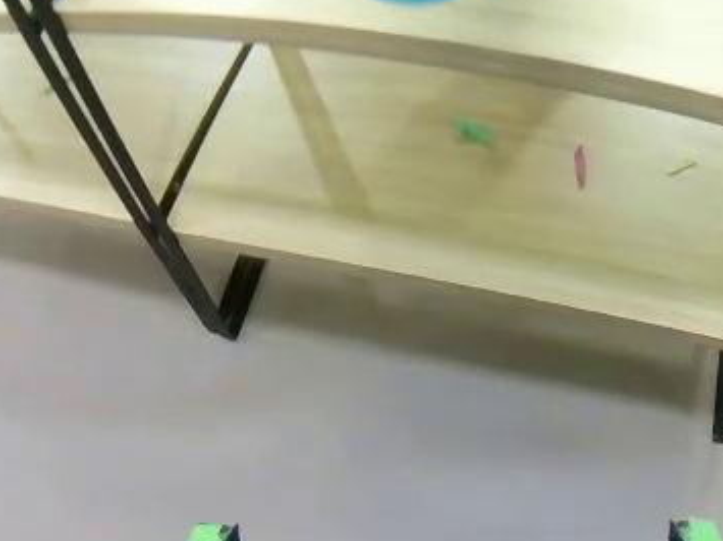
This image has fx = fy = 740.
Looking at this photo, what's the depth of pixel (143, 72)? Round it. Estimated at 0.52 meters.
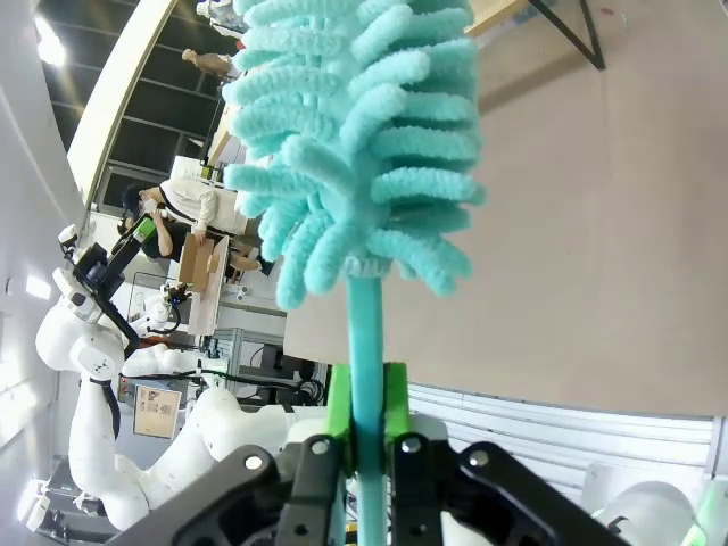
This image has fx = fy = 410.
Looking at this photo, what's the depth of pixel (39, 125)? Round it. Estimated at 2.48 meters.
